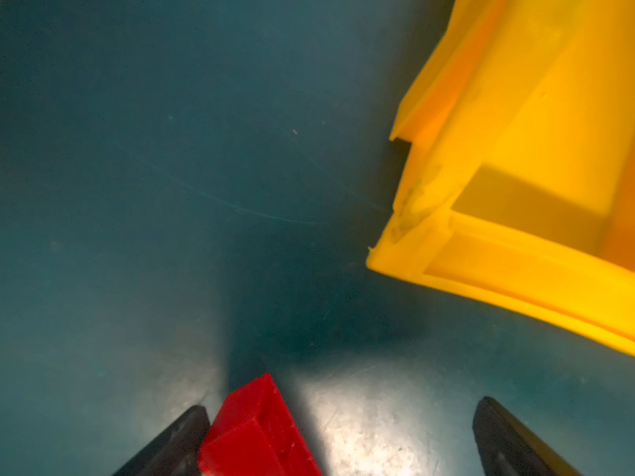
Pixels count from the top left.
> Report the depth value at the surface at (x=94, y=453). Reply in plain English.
By my estimate, the surface at (x=94, y=453) is 110 mm from the camera.
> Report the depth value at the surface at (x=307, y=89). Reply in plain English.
By my estimate, the surface at (x=307, y=89) is 112 mm from the camera.
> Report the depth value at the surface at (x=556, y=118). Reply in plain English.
By my estimate, the surface at (x=556, y=118) is 115 mm from the camera.
